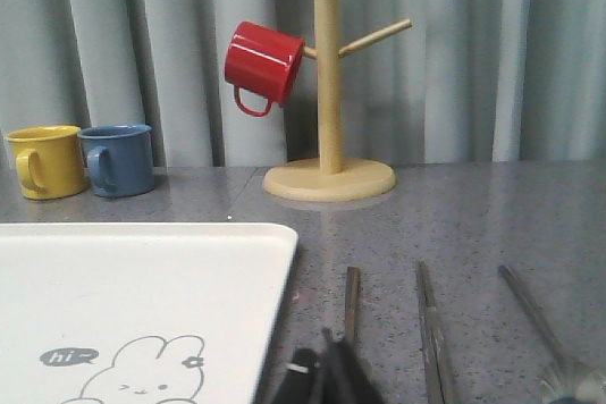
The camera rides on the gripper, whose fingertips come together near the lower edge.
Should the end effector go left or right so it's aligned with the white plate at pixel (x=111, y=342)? I'd say left.
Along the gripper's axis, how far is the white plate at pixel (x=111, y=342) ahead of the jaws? 18.3 cm forward.
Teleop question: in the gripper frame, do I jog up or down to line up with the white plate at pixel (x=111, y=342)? You'd move down.
